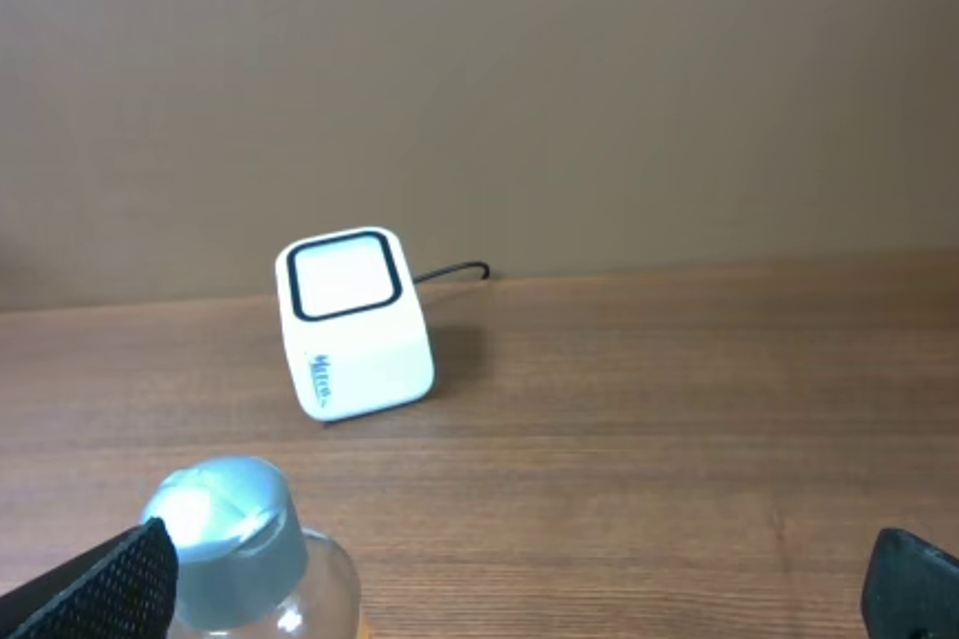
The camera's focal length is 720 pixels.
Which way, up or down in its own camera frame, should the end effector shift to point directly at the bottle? down
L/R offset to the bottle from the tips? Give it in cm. 5.5 to the left
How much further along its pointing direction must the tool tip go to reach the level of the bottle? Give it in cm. 3.9
